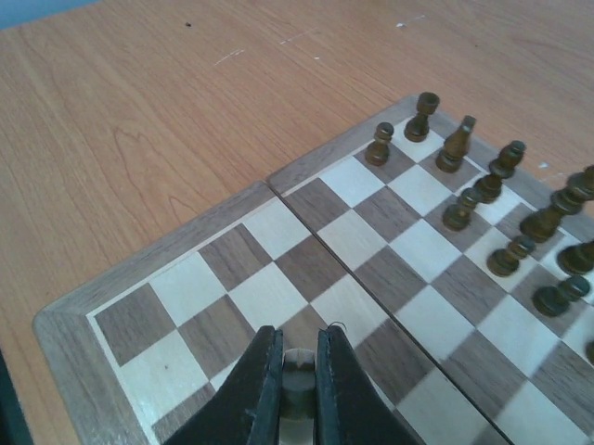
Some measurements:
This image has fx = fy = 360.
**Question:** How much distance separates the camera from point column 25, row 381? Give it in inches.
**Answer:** 7.3in.

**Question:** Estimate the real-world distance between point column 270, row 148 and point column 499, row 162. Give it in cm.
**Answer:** 15.5cm.

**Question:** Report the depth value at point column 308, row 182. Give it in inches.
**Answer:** 9.0in.

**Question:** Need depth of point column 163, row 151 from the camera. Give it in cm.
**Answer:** 27.3cm.

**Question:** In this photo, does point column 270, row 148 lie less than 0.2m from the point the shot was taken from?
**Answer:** No.

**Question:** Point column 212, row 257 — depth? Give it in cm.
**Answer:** 19.9cm.

